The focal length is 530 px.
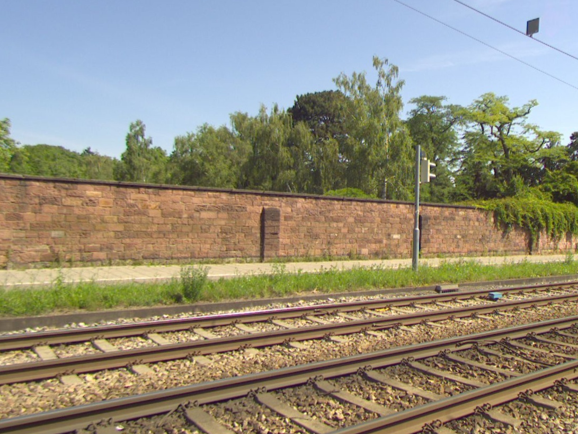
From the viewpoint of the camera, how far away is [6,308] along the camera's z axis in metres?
7.47

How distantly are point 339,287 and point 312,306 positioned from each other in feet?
5.92

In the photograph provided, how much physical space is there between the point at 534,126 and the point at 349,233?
32711 millimetres

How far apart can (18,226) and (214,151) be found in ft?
170

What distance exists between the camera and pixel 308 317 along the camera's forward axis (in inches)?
339

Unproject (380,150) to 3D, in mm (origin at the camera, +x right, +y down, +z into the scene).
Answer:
(6844, -4783, 39046)

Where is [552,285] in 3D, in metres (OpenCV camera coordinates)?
(6.95, 1.72, 13.09)

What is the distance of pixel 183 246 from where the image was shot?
582 inches

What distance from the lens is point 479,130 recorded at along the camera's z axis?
46.8 metres

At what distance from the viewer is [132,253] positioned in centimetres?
1407

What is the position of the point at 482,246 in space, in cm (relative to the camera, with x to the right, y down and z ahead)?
(842, 125, 2203)

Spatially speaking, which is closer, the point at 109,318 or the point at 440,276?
the point at 109,318

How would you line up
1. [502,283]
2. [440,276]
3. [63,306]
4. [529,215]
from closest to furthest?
[63,306]
[440,276]
[502,283]
[529,215]

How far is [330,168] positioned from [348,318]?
36.9 meters

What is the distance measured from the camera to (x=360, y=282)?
10923 mm

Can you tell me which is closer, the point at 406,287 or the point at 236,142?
the point at 406,287

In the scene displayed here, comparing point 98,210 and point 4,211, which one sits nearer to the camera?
point 4,211

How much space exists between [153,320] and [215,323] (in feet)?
2.93

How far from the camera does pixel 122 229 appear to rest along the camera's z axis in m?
13.9

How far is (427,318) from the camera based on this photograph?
321 inches

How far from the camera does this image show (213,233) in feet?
50.1

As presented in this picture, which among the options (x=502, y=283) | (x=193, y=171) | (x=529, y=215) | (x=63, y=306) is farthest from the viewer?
(x=193, y=171)

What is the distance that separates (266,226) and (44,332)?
970 centimetres
